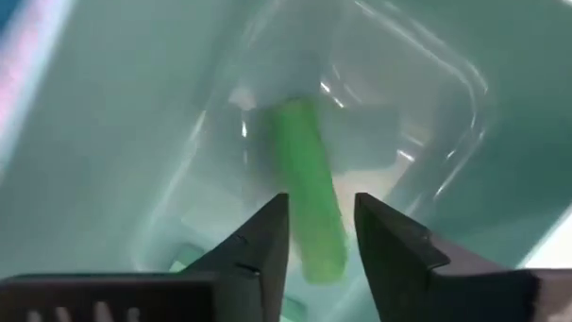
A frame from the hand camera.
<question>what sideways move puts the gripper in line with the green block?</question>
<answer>0.007 metres to the left</answer>
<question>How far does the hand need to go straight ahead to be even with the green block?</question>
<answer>0.026 metres</answer>
